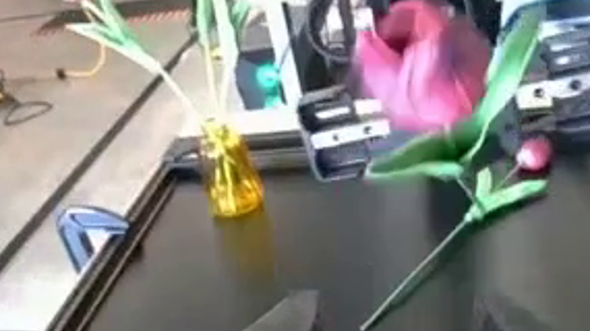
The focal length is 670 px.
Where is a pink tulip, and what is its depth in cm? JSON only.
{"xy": [425, 56], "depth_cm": 37.2}
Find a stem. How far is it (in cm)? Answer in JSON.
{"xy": [410, 280], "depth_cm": 63.7}
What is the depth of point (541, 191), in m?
0.719
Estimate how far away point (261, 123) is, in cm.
97.2
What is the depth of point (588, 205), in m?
0.684
